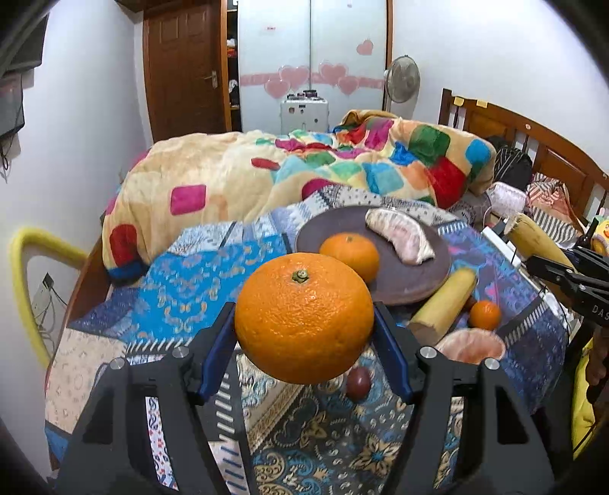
Relative to the camera, the smaller orange located at 350,255 sits at a depth of 214 mm.
From where the picture was taken, the large orange located at 303,318 is about 83 mm away.
Of the cloth located at 183,289 and the patchwork blanket located at 343,168, the camera is farther from the patchwork blanket.
